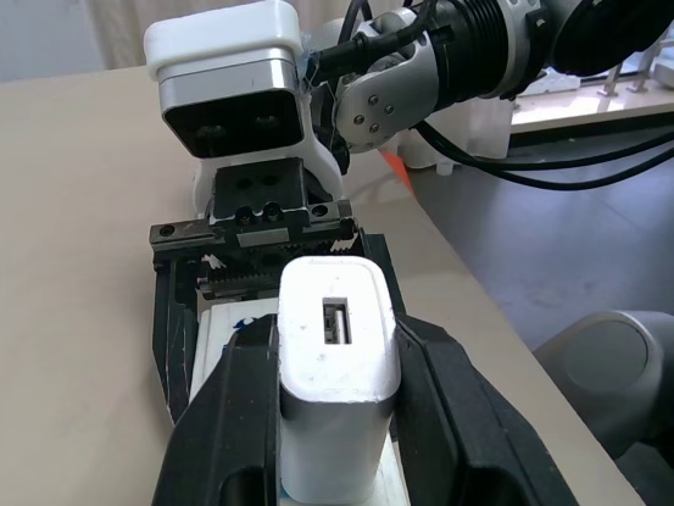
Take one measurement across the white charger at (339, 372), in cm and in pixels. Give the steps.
Actual size: about 5.7 cm
Opposite edges: (337, 257), (342, 504)
Size in pixels = sqrt((342 - 337)^2 + (504 - 257)^2) = 247 px
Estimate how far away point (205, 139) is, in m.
0.158
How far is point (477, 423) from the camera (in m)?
0.066
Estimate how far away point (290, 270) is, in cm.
11.3
